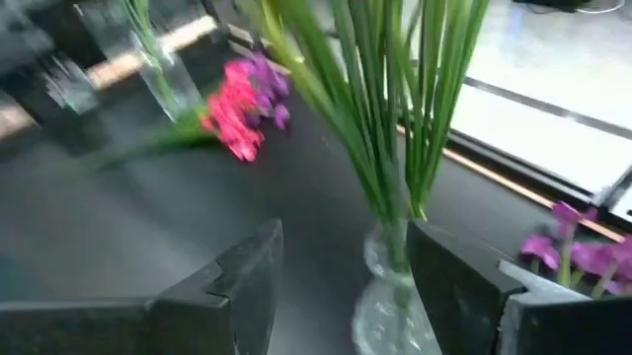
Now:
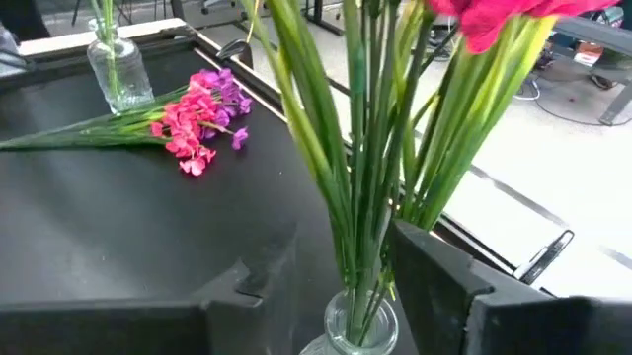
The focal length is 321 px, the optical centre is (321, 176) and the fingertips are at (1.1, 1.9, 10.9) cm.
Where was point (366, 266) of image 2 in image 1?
[392, 192]
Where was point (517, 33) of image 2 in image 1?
out of view
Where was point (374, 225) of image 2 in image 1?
[389, 149]
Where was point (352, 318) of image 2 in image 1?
[392, 251]
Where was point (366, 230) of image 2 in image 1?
[381, 155]
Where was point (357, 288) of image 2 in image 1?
[390, 218]
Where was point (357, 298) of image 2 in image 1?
[394, 229]
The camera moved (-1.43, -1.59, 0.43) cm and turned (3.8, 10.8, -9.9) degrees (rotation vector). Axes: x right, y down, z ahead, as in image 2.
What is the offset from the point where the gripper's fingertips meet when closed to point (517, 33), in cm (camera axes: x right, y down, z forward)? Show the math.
Match in image 1: out of view, so can't triangulate
Depth ~ 9.0 cm
Right of the camera ~ 5.6 cm
Down from the camera ~ -4.1 cm
Offset = (right, down, depth) - fingertips = (5.6, -4.1, 9.0) - (1.1, 1.9, 10.9) = (4.5, -6.0, -1.9) cm
Would the fingertips close on that exact spot? no
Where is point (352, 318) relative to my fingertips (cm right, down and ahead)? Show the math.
Match in image 1: (392, 251)
Lens distortion: small
With the camera's turn undone = (392, 251) rotated by (-3.8, -10.8, 9.9) degrees = (316, 278)
Shift in y = 278 - 318 = -40 px
Pixels from centre = 278 - 176 = 102 px
Depth = (focal length * move down - pixels from centre * move ahead) / shift = (321 * (-1.59) - 102 * 0.43) / (-40) = (-510.39 - 43.86) / (-40) = -554.25 / (-40) = 13.9 cm
Right of the camera = (x - centre x) * depth / focal length = (352 - 321) * 13.9 / 321 = 1.3 cm
Down from the camera = (y - centre y) * depth / focal length = (318 - 176) * 13.9 / 321 = 6.1 cm
Offset = (right, down, depth) - fingertips = (1.3, 6.1, 13.9) - (1.1, 1.9, 10.9) = (0.2, 4.2, 3.0) cm
Would the fingertips close on that exact spot? no
